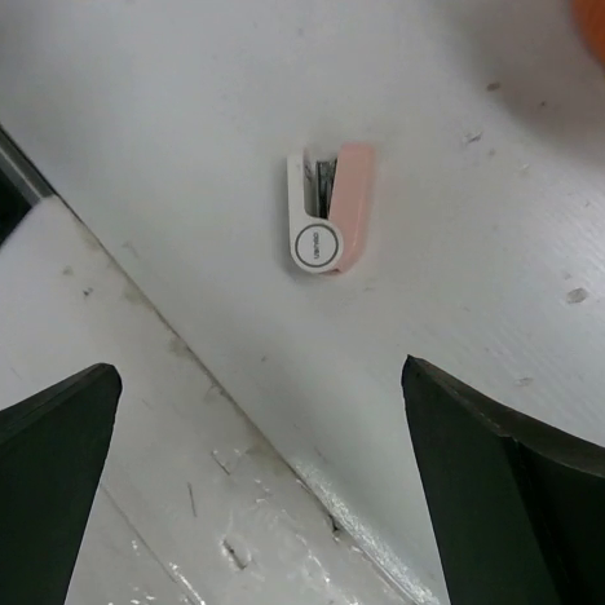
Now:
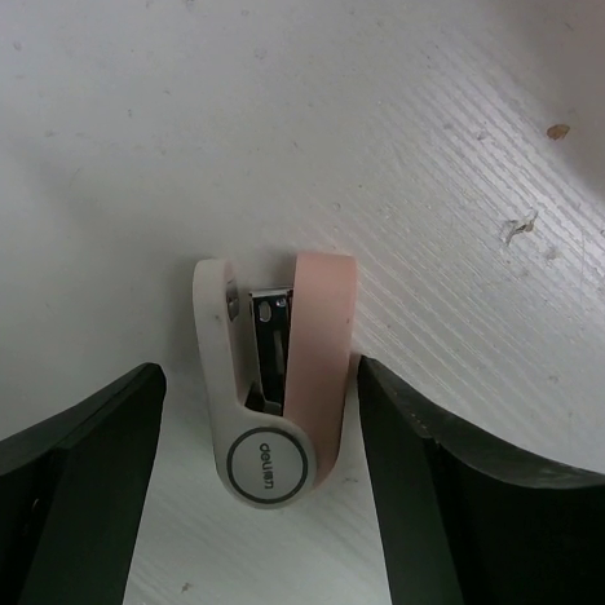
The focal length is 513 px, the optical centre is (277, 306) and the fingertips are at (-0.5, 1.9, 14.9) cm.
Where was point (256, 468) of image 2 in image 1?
[310, 246]
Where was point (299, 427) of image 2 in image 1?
[336, 226]
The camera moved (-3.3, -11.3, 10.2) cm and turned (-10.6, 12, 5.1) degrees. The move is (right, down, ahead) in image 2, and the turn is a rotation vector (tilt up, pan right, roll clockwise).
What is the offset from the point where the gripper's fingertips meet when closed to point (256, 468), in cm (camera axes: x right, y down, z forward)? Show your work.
Same point in image 1: (310, 246)
Lens distortion: small
Without the rotation = (310, 246) rotated by (10.6, -12, -5.1) degrees = (191, 147)
Disparity in y = 147 - 468 = -321 px
Pixels from centre = 147 - 306 = -159 px
Depth = (focal length * move down - pixels from centre * move ahead) / disparity = (513 * (-11.3) - (-159) * 10.2) / (-321) = (-5796.9 - (-1621.8)) / (-321) = -4175.1 / (-321) = 13.0 cm
Right of the camera = (x - centre x) * depth / focal length = (256 - 277) * 13.0 / 513 = -0.5 cm
Down from the camera = (y - centre y) * depth / focal length = (468 - 306) * 13.0 / 513 = 4.1 cm
Offset = (right, down, depth) - fingertips = (-0.5, 4.1, 13.0) - (-0.5, 1.9, 14.9) = (0.0, 2.2, -1.9) cm
Would the fingertips close on that exact spot? maybe
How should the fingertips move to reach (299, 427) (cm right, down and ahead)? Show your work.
Same point in image 1: (336, 226)
Lens distortion: small
Without the rotation = (336, 226) rotated by (10.6, -12, -5.1) degrees = (216, 124)
Disparity in y = 124 - 427 = -303 px
Pixels from centre = 124 - 306 = -182 px
Depth = (focal length * move down - pixels from centre * move ahead) / disparity = (513 * (-11.3) - (-182) * 10.2) / (-303) = (-5796.9 - (-1856.4)) / (-303) = -3940.5 / (-303) = 13.0 cm
Right of the camera = (x - centre x) * depth / focal length = (299 - 277) * 13.0 / 513 = 0.6 cm
Down from the camera = (y - centre y) * depth / focal length = (427 - 306) * 13.0 / 513 = 3.1 cm
Offset = (right, down, depth) - fingertips = (0.6, 3.1, 13.0) - (-0.5, 1.9, 14.9) = (1.1, 1.2, -1.9) cm
Would the fingertips close on that exact spot? yes
